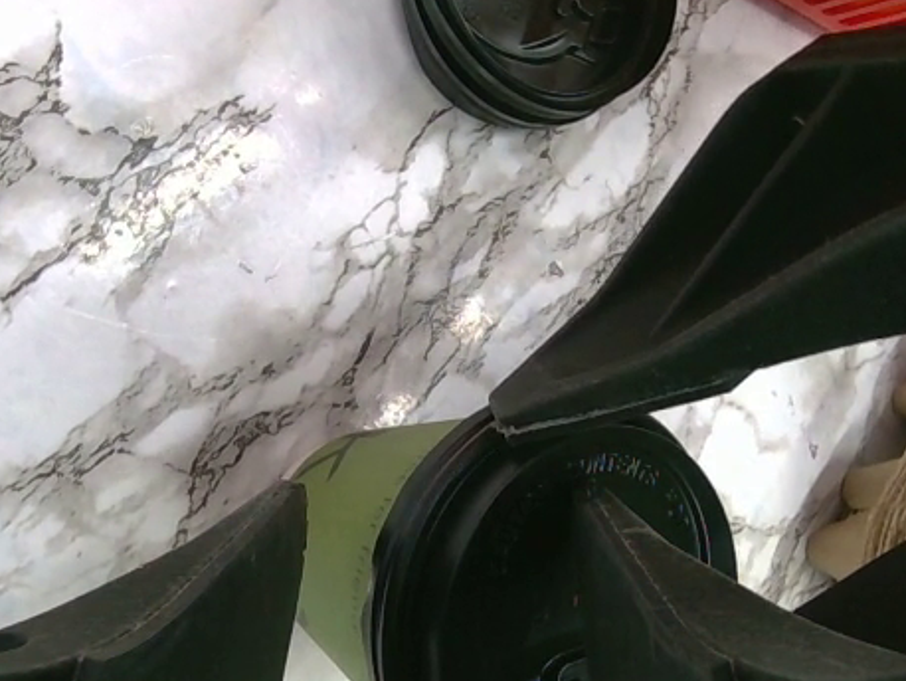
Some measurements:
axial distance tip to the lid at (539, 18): 18 cm
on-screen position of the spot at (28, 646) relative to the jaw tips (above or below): below
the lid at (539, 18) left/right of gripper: right
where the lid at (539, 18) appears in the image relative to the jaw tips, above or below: above
